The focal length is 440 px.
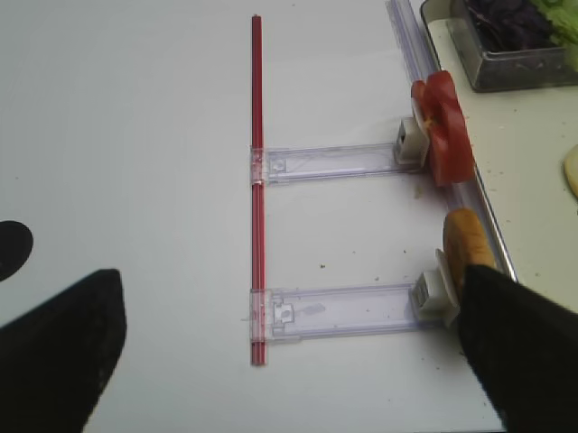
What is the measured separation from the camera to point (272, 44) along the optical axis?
505 mm

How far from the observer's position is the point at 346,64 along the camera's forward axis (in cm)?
48.0

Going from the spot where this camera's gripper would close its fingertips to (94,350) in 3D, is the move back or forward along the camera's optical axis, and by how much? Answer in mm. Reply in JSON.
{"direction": "back", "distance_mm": 18}

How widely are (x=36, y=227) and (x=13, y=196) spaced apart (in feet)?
0.155

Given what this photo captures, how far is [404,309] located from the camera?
33.1cm

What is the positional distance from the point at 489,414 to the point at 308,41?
399 millimetres

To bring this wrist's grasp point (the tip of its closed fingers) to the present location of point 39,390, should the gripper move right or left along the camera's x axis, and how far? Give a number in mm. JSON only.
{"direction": "left", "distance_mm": 47}

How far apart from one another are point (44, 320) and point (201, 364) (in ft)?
0.823

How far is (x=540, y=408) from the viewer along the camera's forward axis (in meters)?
0.086

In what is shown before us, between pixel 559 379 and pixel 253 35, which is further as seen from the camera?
pixel 253 35

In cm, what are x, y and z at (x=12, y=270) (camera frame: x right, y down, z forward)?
(-22.9, 6.2, 36.9)

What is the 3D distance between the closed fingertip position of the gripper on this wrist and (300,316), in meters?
0.222

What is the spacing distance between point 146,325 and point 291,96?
0.260m

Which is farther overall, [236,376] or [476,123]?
[476,123]

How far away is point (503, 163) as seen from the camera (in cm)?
39.5

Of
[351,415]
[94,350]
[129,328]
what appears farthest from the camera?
[129,328]

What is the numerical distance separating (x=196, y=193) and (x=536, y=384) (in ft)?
1.120

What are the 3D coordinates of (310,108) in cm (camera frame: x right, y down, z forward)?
(2.0, -8.8, 44.8)

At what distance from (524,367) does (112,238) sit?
1.150 feet

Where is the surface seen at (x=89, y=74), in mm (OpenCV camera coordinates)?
(-222, -135, 495)

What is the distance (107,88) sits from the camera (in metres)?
0.481

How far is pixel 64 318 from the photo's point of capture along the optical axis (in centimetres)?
9.1

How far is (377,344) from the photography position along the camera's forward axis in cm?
31.9

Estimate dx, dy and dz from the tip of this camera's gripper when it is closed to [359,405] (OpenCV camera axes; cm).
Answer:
(4.6, 11.3, 17.8)

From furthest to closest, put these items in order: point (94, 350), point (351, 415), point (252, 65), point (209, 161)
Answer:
point (252, 65), point (209, 161), point (351, 415), point (94, 350)

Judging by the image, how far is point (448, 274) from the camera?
28.8 cm

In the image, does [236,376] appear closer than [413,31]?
Yes
